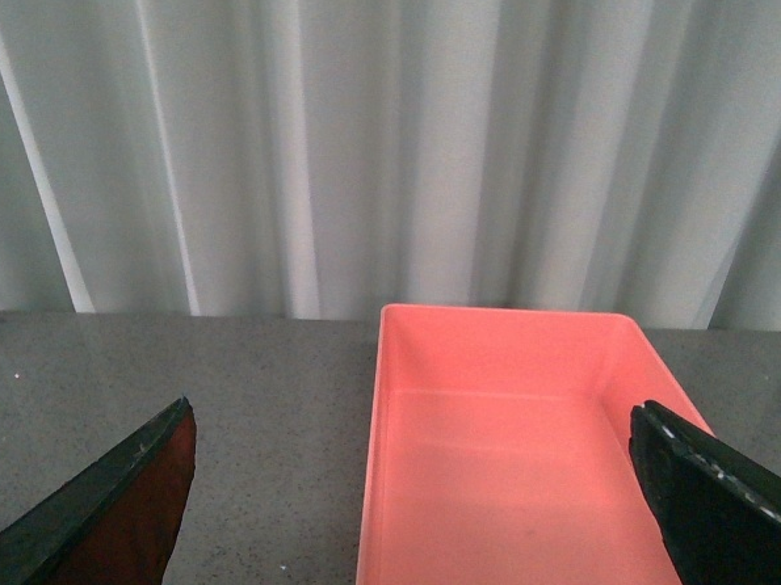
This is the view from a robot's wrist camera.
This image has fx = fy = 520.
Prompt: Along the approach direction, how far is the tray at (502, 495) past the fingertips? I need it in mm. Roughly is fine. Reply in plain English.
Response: It's 224 mm.

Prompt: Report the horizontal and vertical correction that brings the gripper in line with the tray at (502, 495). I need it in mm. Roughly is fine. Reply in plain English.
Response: Roughly 111 mm right and 299 mm down.

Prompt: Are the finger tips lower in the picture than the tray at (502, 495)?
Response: No.

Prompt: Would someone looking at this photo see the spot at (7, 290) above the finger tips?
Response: Yes.

